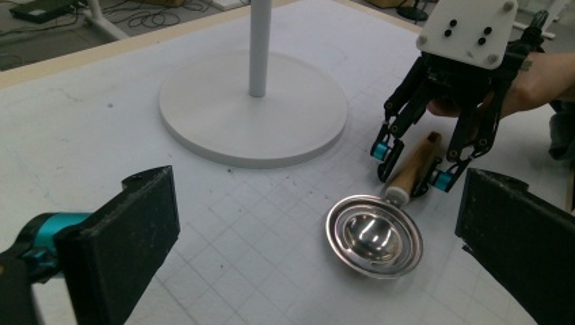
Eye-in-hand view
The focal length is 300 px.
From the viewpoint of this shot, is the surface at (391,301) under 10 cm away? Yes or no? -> no
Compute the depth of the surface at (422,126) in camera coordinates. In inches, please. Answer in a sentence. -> The range from the camera to the surface at (422,126) is 13.8 in.
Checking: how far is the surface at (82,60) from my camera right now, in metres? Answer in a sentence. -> From the lens, the surface at (82,60) is about 0.360 m away.
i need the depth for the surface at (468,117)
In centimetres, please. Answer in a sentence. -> The distance from the camera to the surface at (468,117) is 23.9 cm.
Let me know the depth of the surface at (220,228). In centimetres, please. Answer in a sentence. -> The range from the camera to the surface at (220,228) is 22.5 cm.
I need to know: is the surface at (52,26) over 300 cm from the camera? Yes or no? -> no
